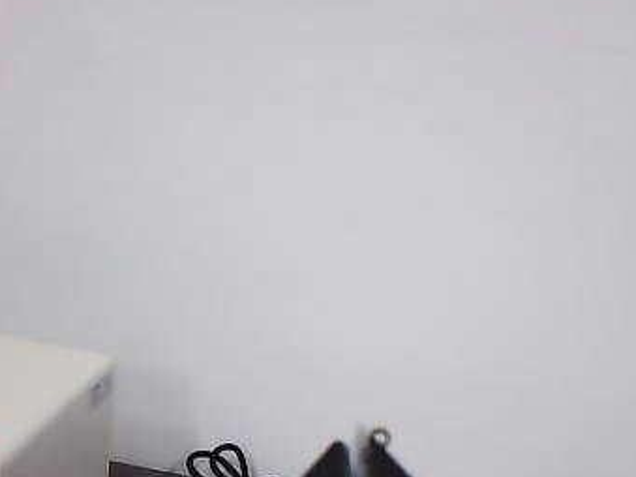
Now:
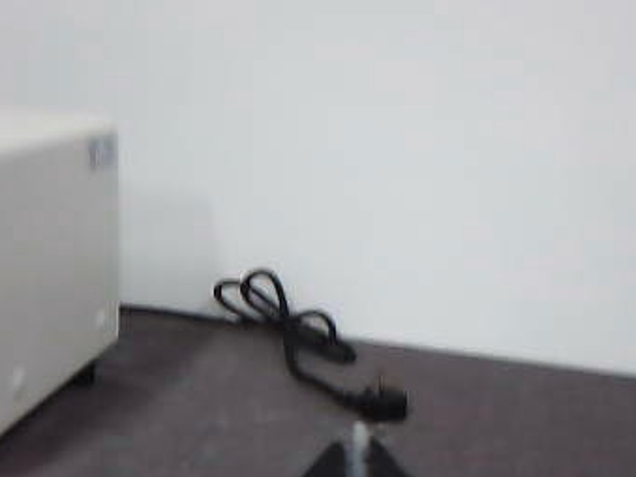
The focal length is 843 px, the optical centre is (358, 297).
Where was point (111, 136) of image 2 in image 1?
[109, 374]
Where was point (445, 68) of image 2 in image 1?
[390, 297]
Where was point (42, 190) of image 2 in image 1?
[54, 446]
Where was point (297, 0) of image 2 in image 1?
[270, 233]
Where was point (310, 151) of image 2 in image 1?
[275, 350]
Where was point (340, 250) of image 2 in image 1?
[296, 430]
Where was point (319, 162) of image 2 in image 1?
[282, 360]
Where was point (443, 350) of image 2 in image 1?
out of view
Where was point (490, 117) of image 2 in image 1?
[425, 338]
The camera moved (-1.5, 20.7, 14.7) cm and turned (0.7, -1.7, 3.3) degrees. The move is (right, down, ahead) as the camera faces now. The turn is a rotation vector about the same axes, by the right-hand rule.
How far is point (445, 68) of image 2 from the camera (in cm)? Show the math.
Same point in image 1: (390, 297)
Lens distortion: small
Corrected for the turn = (390, 297) rotated by (-0.7, 1.7, -3.3) degrees = (415, 305)
Parallax in y = 305 − 68 = 237 px
Pixels from centre = 305 − 297 = 8 px
Depth = (focal length × move down − pixels from centre × move ahead) / parallax = (843 × 20.7 − 8 × 14.7) / 237 = (17450.1 − 117.6) / 237 = 17332.5 / 237 = 73.1 cm
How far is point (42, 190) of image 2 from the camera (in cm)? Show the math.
Same point in image 1: (54, 446)
Lens distortion: small
Corrected for the turn = (54, 446) rotated by (-0.7, 1.7, -3.3) degrees = (91, 472)
Parallax in y = 472 − 190 = 282 px
Pixels from centre = 472 − 297 = 175 px
Depth = (focal length × move down − pixels from centre × move ahead) / parallax = (843 × 20.7 − 175 × 14.7) / 282 = (17450.1 − 2572.5) / 282 = 14877.6 / 282 = 52.8 cm
